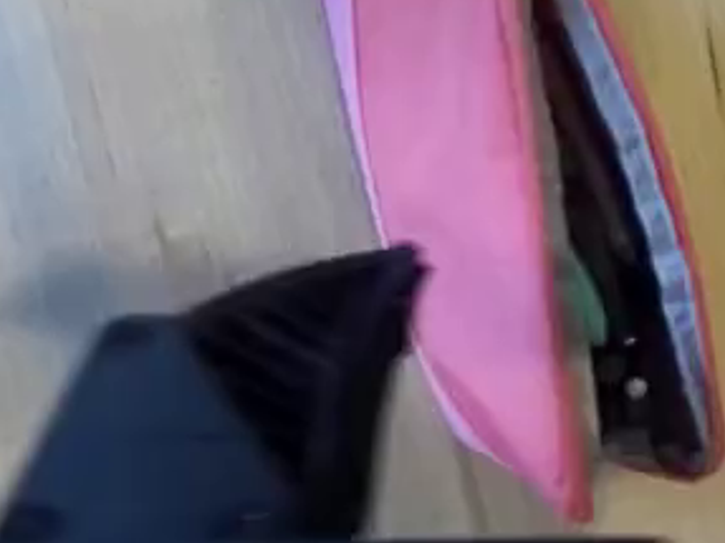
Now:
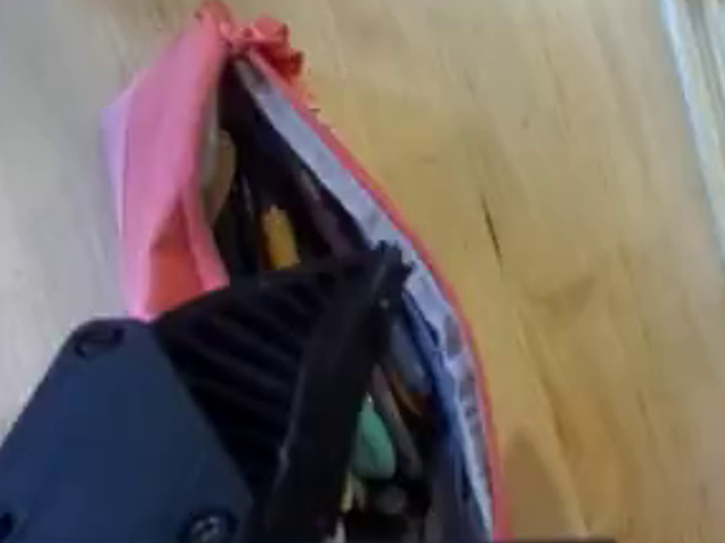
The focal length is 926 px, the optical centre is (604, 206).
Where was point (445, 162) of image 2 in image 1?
out of view
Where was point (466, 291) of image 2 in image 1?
[677, 136]
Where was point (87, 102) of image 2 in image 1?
out of view
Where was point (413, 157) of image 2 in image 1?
out of view
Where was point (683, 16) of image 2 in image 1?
out of view
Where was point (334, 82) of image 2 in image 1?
out of view
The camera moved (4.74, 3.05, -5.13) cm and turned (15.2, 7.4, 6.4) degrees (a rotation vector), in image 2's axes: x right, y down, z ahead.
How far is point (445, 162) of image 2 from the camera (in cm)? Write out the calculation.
Match in image 1: out of view, so can't triangulate
Estimated depth ≈ 42.9 cm
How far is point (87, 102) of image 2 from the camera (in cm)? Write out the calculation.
Match in image 1: out of view, so can't triangulate
Estimated depth ≈ 36.3 cm
